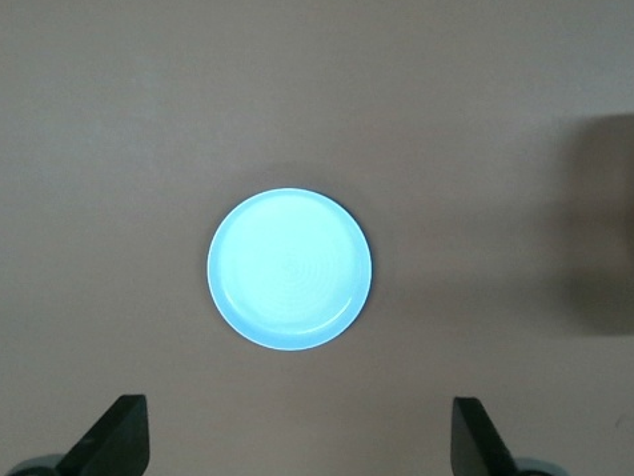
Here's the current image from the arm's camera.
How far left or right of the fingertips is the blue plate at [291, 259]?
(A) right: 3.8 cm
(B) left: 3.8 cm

B

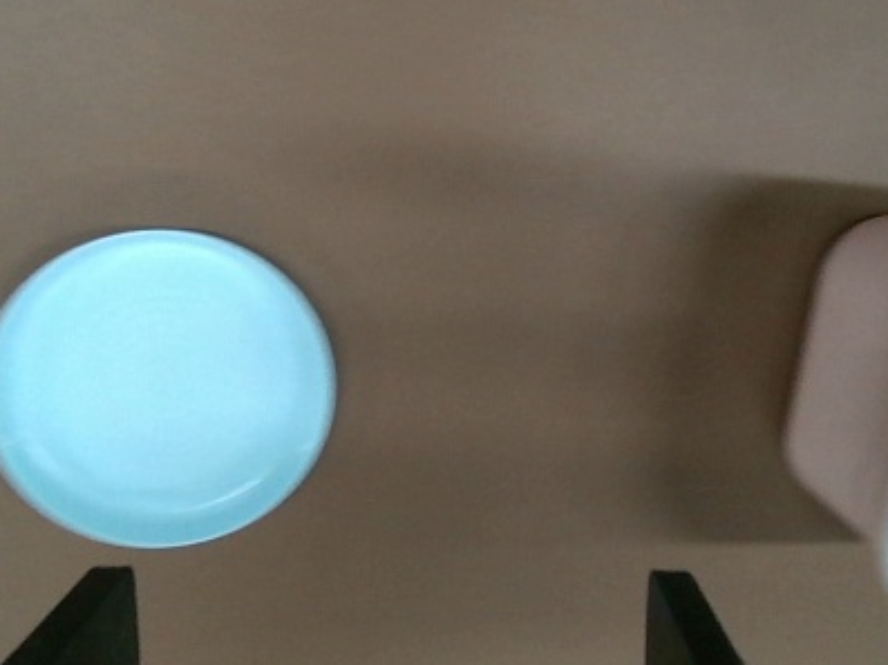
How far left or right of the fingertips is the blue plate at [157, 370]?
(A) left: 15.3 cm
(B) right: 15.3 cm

A

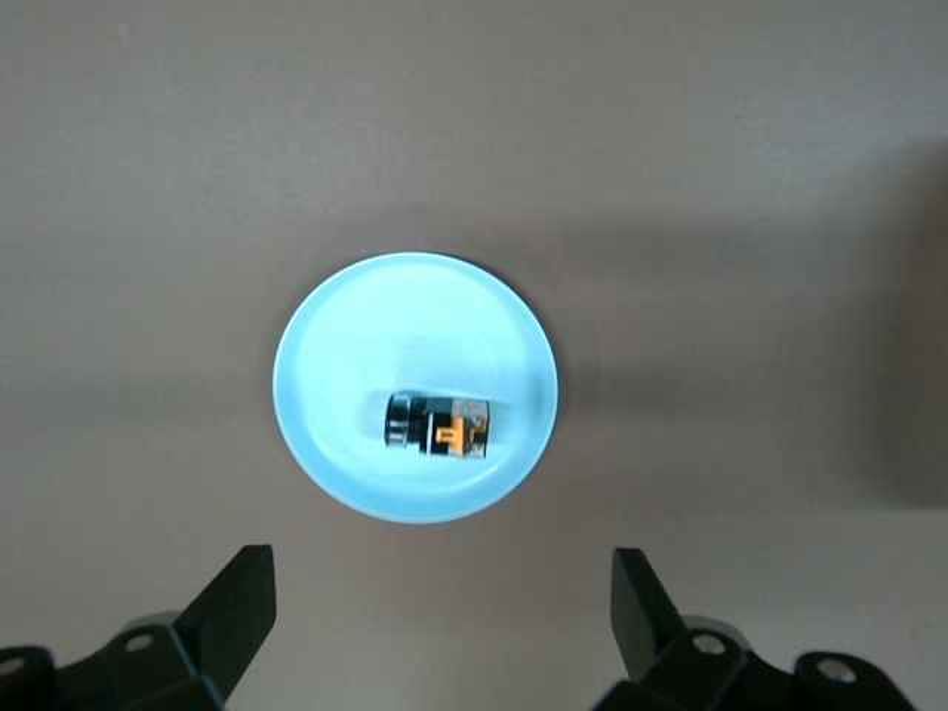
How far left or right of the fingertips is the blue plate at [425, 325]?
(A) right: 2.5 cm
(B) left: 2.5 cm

B

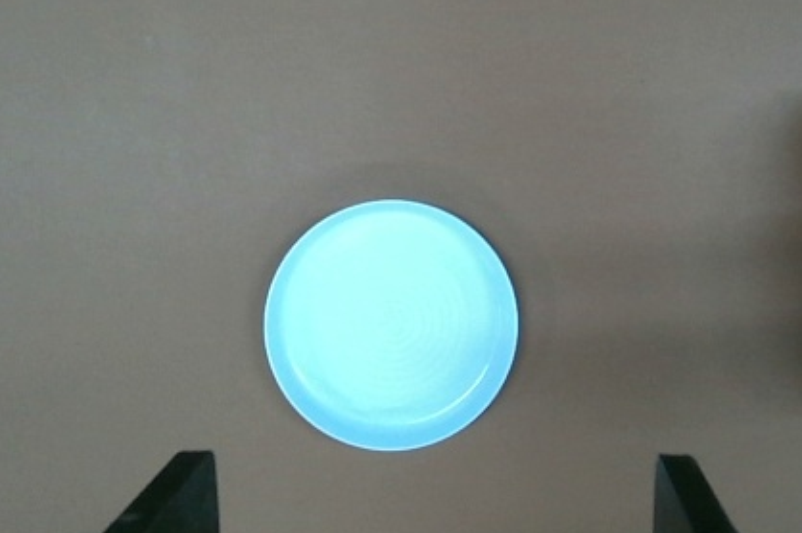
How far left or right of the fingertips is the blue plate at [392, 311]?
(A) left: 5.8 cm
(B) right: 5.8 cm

A

